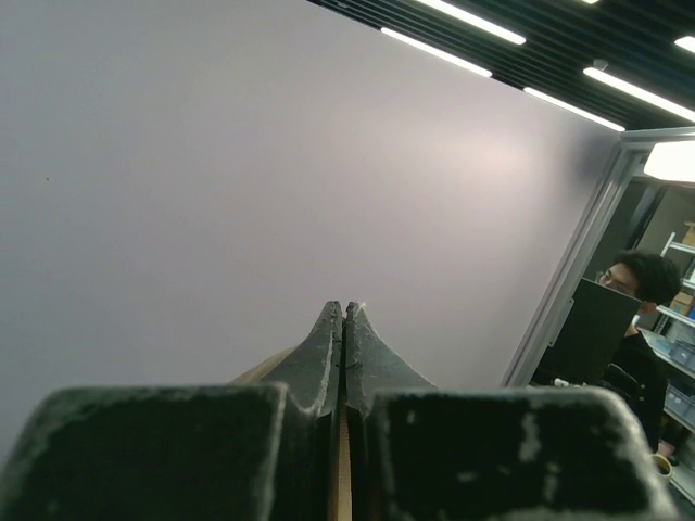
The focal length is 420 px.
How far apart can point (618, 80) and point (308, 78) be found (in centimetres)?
312.4

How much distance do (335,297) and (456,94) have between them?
377mm

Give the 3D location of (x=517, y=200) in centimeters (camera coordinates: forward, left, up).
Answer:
(69.5, -27.5, 10.1)

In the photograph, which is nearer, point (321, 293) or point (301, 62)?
point (301, 62)

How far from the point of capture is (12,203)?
64.6 cm

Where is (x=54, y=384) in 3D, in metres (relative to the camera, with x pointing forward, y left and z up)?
(0.721, 0.510, -0.213)

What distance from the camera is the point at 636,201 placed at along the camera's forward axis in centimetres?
391.3

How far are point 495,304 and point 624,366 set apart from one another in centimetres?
89.9

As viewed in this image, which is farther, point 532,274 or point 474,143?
point 532,274

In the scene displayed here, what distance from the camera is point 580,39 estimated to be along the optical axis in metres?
2.658

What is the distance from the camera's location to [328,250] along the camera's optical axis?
2.282ft

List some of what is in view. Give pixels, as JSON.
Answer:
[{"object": "tan strip", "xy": [342, 478]}]

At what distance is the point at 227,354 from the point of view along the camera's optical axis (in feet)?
2.386

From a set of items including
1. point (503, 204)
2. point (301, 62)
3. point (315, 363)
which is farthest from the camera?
point (503, 204)

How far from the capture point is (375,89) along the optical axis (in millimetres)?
642

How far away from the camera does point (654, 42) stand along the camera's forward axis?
8.097ft

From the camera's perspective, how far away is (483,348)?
0.756 metres

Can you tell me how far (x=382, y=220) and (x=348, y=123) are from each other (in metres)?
0.162
